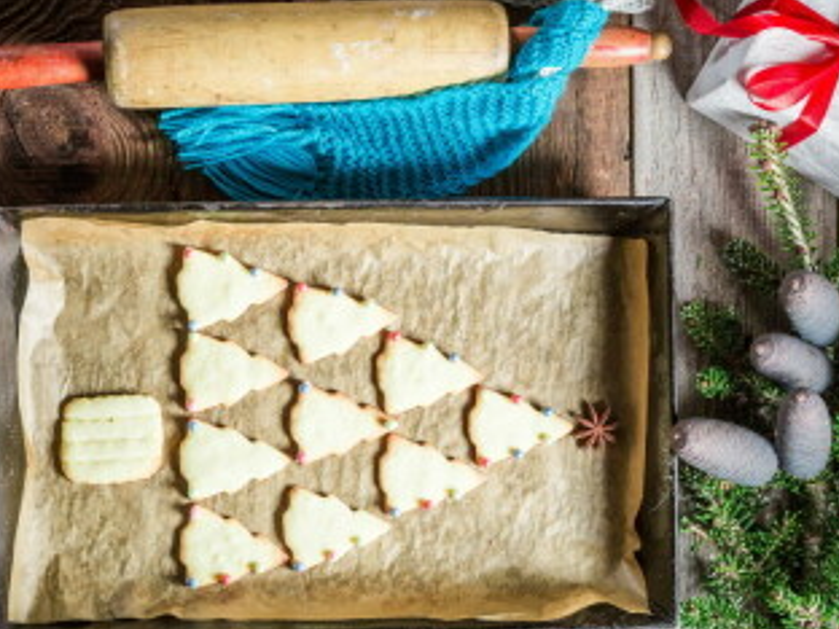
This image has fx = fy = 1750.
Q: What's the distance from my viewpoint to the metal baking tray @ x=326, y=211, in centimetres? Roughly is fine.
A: 98 cm
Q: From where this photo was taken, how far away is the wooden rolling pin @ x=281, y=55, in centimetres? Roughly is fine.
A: 95 cm
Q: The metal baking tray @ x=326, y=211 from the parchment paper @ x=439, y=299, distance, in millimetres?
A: 87 mm
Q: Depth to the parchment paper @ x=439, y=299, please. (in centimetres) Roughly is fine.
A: 102 cm
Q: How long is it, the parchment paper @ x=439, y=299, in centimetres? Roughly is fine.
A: 36 cm
